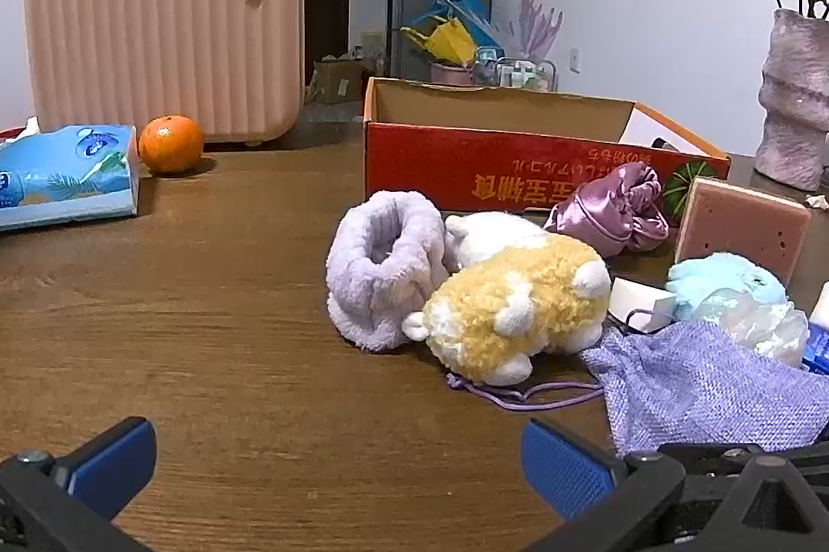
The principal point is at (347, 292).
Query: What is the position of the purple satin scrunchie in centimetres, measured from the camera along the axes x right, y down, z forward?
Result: (18.4, -4.6, 35.5)
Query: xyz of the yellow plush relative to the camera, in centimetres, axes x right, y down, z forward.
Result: (7.6, 1.1, 24.7)
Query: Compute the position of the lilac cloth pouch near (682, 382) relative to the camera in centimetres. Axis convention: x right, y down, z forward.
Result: (14.8, 4.4, 21.5)
